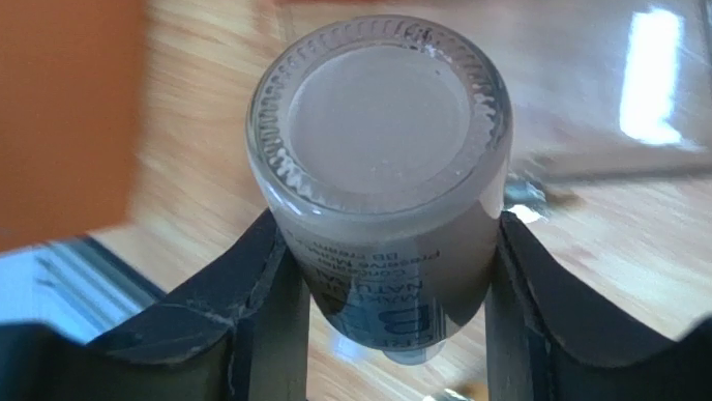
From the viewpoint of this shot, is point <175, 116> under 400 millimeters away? Nope.
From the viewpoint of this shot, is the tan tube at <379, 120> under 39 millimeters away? Nope.
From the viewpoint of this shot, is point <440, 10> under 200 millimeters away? Nope.
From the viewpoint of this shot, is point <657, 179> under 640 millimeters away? Yep.
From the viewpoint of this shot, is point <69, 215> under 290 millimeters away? Nope.
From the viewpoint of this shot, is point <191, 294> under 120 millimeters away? Yep.
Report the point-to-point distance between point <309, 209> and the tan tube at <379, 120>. Roughly 16 millimeters.
